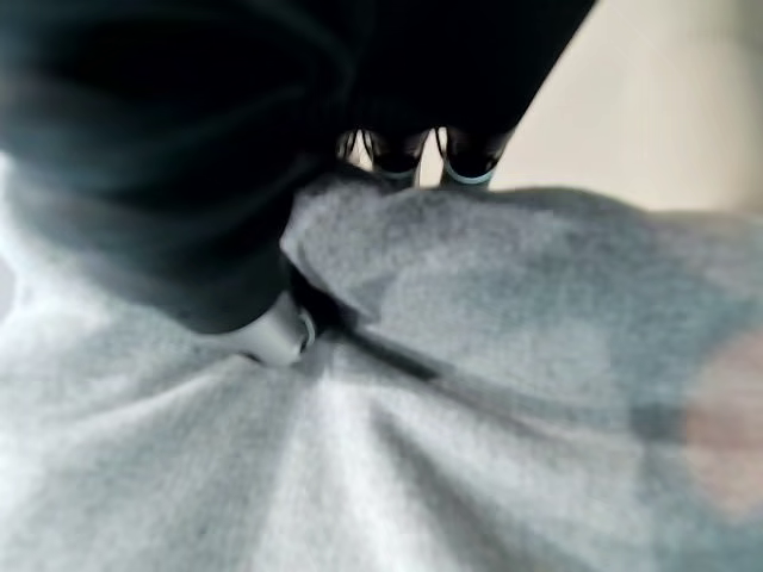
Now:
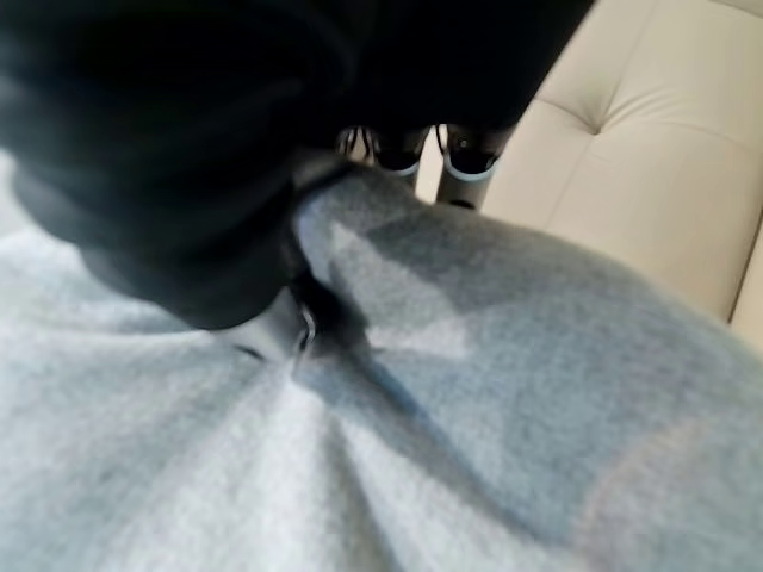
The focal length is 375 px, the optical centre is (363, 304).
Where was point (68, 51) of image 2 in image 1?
on the gripper
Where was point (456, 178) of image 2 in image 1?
on the gripper
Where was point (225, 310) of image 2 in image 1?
on the gripper
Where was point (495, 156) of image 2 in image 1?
on the gripper
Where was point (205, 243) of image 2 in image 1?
on the gripper
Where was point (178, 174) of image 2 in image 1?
on the gripper
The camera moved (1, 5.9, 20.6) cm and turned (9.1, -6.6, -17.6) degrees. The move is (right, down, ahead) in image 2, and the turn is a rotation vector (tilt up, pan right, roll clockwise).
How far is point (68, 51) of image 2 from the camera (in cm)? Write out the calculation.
Match in image 1: it moves with the camera, so can't triangulate
Depth ≈ 3.8 cm
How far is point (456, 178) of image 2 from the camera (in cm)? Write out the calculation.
Match in image 1: it moves with the camera, so can't triangulate
Depth ≈ 11.9 cm
